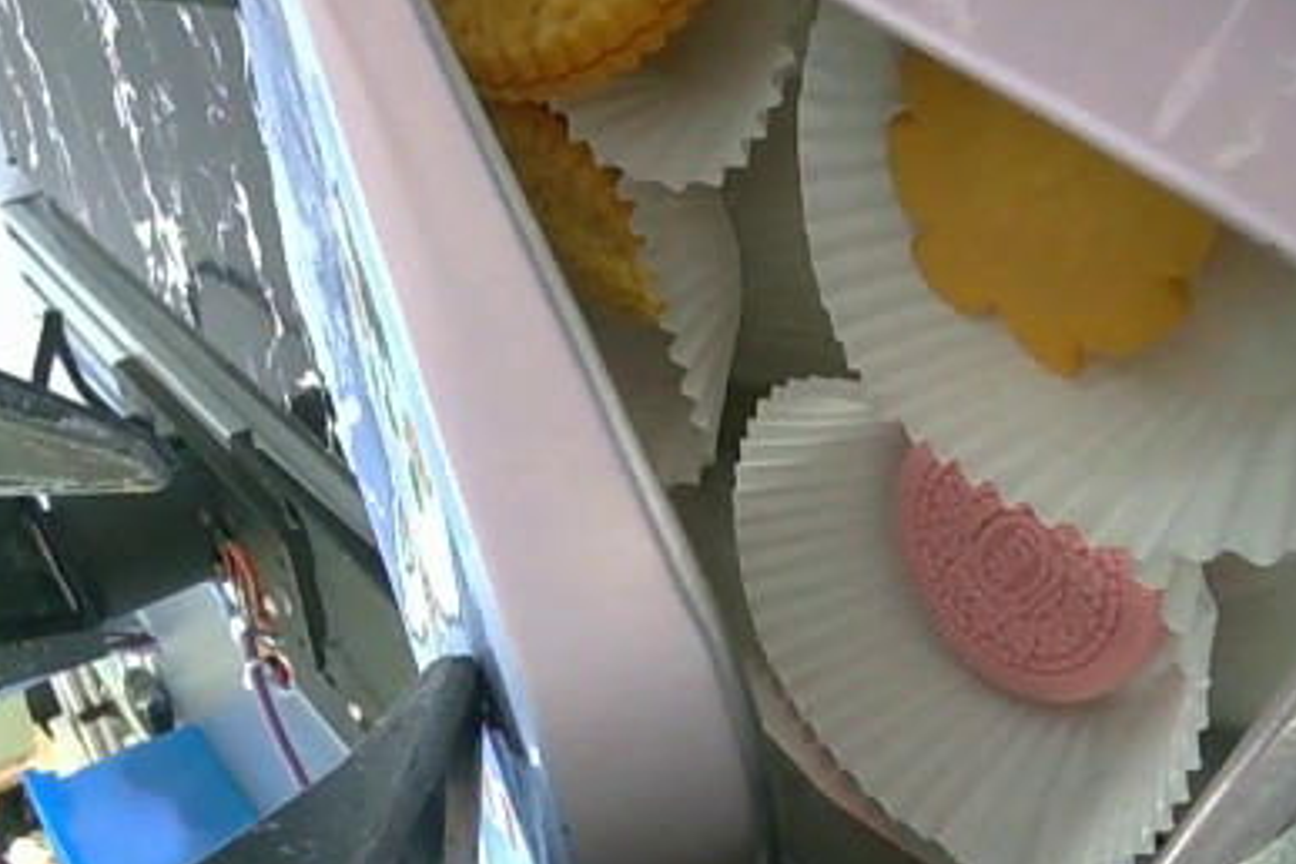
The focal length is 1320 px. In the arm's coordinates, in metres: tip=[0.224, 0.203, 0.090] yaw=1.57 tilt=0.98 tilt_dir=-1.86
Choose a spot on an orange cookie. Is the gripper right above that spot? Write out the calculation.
Orange cookie: at (1043, 236)
Spot straight below the gripper: (991, 511)
Error right in the picture ~ 0.005 m
Error up in the picture ~ 0.043 m
Picture right, in the arm's axes = (cos(yaw), sin(yaw)) = (cos(1.57), sin(1.57)) = (0.001, 1.000)
Picture up, in the arm's axes = (-sin(yaw), cos(yaw)) = (-1.000, 0.001)
Move = error right * picture right + error up * picture up = 0.005 * (0.001, 1.000) + 0.043 * (-1.000, 0.001) = (-0.043, 0.005) m
New position = tip + move = (0.224, 0.203) + (-0.043, 0.005) = (0.181, 0.208) m
Distance to move = sqrt((-0.043)**2 + 0.005**2) = 0.043 m
Lined up (within 0.02 m)? 0.043 >= 0.02, so no
